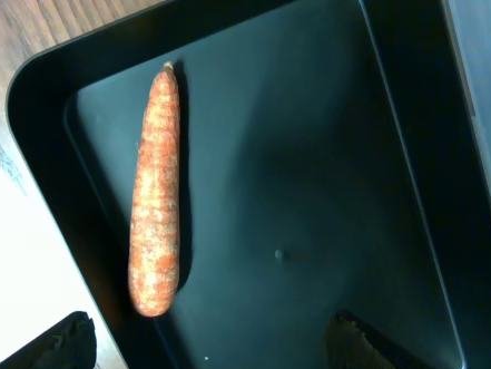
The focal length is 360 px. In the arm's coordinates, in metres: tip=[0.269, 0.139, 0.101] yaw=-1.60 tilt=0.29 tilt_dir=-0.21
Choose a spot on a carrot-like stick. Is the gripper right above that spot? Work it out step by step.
Carrot-like stick: pixel (155, 196)
Going straight down, the gripper lands at: (194, 227)
Offset right in the image ≈ -0.020 m
Offset up in the image ≈ 0.021 m
Image right, in the arm's axes = (cos(yaw), sin(yaw)) = (cos(-1.60), sin(-1.60)) = (-0.029, -1.000)
Image up, in the arm's axes = (-sin(yaw), cos(yaw)) = (1.000, -0.029)
Move = offset right · image right + offset up · image up = -0.020 · (-0.029, -1.000) + 0.021 · (1.000, -0.029) = (0.022, 0.019) m
Target = tip + move = (0.269, 0.139) + (0.022, 0.019) = (0.291, 0.158) m
Distance to move = √(0.022² + 0.019²) = 0.029 m
Lined up (within 0.02 m)? 0.029 ≥ 0.02, so no
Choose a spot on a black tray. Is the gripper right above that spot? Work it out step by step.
Black tray: pixel (306, 230)
Going straight down, the gripper lands at: (194, 227)
Offset right in the image ≈ 0.064 m
Offset up in the image ≈ -0.001 m
Image right, in the arm's axes = (cos(yaw), sin(yaw)) = (cos(-1.60), sin(-1.60)) = (-0.029, -1.000)
Image up, in the arm's axes = (-sin(yaw), cos(yaw)) = (1.000, -0.029)
Move = offset right · image right + offset up · image up = 0.064 · (-0.029, -1.000) + (-0.001) · (1.000, -0.029) = (-0.003, -0.064) m
Target = tip + move = (0.269, 0.139) + (-0.003, -0.064) = (0.266, 0.075) m
Distance to move = √((-0.003)² + (-0.064)²) = 0.064 m
Lined up (within 0.02 m)? 0.064 ≥ 0.02, so no
